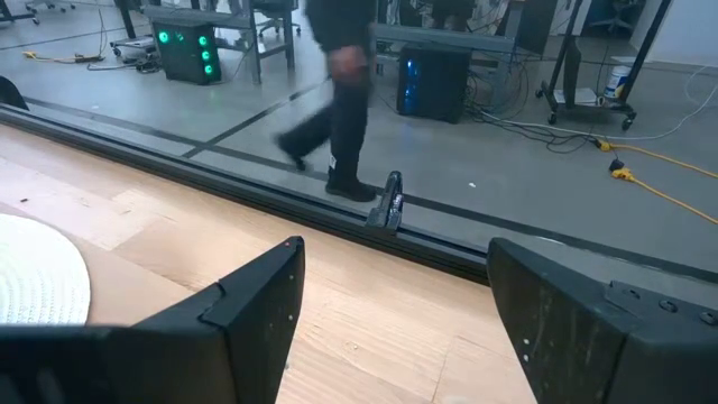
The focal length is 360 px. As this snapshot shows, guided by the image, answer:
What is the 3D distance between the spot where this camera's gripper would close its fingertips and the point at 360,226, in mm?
199

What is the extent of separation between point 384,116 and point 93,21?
384.6cm

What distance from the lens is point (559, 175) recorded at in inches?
78.93

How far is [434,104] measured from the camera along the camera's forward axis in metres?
2.49

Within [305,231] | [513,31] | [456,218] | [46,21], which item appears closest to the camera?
[305,231]

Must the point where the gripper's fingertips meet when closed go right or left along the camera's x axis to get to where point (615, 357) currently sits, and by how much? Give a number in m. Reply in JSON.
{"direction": "right", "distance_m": 0.030}

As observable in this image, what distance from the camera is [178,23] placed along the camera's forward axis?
288.3 cm

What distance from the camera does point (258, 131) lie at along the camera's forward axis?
233.7 cm

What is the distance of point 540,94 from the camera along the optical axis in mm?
2903

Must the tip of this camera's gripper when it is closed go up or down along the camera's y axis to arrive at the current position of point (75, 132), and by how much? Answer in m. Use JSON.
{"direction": "up", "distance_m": 0.098}

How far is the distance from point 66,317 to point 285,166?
180.1 centimetres

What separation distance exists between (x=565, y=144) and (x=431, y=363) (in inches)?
98.73

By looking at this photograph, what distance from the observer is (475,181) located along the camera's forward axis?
192.5cm

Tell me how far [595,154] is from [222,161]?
2226mm

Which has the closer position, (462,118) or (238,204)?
(238,204)

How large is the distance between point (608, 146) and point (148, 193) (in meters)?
2.63

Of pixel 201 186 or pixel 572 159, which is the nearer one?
pixel 201 186

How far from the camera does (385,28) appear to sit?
245.1cm

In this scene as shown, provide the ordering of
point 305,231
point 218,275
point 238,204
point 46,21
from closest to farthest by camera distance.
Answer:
point 218,275, point 305,231, point 238,204, point 46,21

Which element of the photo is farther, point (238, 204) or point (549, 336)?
point (238, 204)

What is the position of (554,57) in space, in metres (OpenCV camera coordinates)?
(1.844, -1.333, 3.375)

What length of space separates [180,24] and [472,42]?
7.419 ft

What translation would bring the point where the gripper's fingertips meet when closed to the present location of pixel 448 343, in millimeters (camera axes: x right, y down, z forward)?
(48, 75, 127)

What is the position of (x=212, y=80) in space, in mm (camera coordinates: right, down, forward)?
(-1253, -1036, 3125)

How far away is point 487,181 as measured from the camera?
192.9 cm

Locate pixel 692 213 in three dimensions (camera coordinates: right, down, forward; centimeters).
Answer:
(162.0, 6.5, 174.1)

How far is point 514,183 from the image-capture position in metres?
1.93
